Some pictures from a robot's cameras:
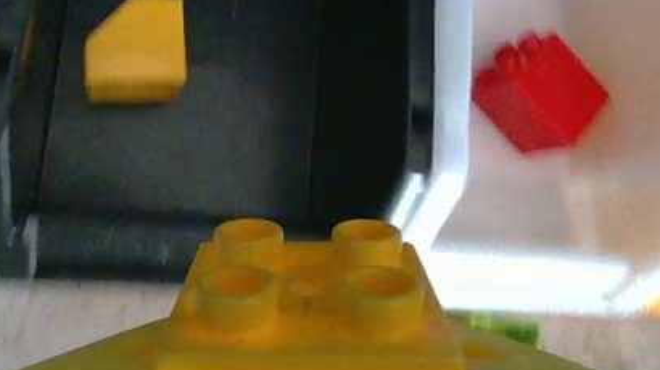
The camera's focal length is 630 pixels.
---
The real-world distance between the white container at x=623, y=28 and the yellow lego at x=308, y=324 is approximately twenty-four centimetres.
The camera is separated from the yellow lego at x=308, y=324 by seven centimetres.
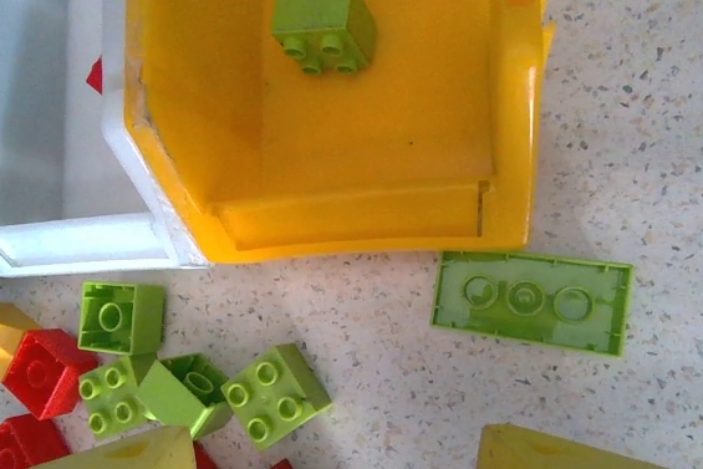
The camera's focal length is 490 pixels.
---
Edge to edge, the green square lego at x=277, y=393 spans four centimetres.
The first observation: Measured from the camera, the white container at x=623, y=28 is twenty-six centimetres away.
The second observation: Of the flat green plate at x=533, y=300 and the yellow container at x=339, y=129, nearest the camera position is the flat green plate.
